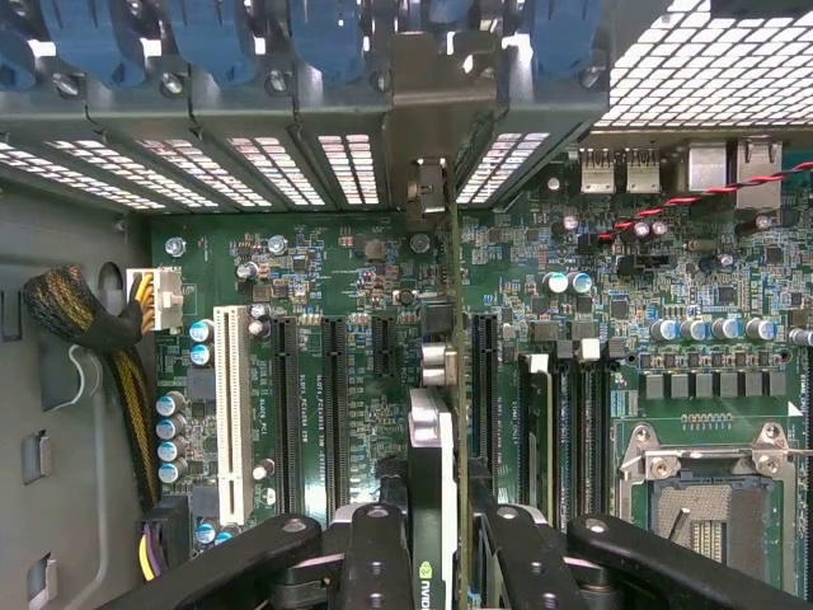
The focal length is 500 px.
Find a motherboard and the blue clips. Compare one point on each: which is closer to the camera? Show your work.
Motherboard: at (316, 286), depth: about 20.7 cm
Blue clips: at (202, 38), depth: about 8.5 cm
Depths: 8.5 < 20.7
Closer to the camera: blue clips
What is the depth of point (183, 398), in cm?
20.6
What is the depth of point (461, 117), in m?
0.103
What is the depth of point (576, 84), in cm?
9.8
